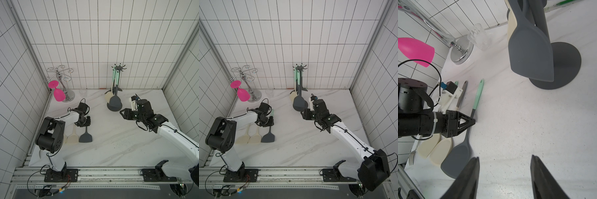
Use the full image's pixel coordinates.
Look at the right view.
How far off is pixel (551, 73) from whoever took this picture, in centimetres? 18.8 cm
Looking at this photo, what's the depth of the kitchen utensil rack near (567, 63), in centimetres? 28.3 cm
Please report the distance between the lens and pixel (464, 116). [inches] 13.9 in
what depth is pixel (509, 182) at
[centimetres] 28.0 cm
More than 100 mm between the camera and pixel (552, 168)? yes
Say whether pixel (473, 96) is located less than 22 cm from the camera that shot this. no
